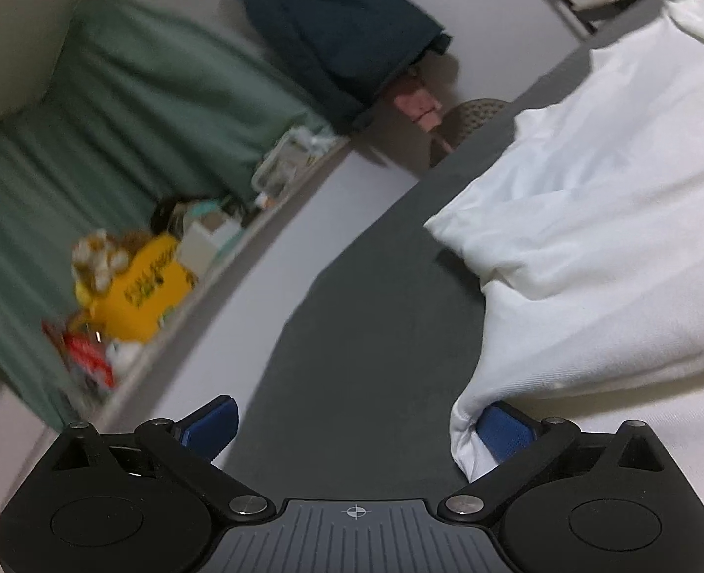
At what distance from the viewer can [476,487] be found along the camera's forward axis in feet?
0.213

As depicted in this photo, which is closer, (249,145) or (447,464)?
(447,464)

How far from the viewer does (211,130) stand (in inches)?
45.18

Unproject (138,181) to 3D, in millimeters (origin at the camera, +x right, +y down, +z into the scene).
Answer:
(-868, -438, 1281)

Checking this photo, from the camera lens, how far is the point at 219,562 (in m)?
0.042

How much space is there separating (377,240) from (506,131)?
0.210 m

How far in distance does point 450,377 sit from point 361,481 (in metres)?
0.070

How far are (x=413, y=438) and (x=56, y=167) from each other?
1.542 metres

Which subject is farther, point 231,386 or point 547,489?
point 231,386

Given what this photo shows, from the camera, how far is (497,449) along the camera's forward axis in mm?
108

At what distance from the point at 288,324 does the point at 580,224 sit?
46.6 centimetres

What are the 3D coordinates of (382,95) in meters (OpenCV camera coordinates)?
(0.103, -0.658, 1.150)

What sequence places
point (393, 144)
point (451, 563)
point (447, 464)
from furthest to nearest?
point (393, 144), point (447, 464), point (451, 563)

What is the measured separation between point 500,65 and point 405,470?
5.159 feet

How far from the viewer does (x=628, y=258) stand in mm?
123

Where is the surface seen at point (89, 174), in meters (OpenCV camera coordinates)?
(-1.043, -0.462, 1.151)

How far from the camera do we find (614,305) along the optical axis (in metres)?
0.116

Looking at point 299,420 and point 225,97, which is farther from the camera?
point 225,97

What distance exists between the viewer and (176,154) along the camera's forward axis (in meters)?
1.254

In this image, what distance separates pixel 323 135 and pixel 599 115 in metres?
1.026

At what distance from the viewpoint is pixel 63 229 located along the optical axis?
3.172 feet

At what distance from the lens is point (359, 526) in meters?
0.053

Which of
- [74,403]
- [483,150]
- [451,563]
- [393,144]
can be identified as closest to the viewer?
[451,563]
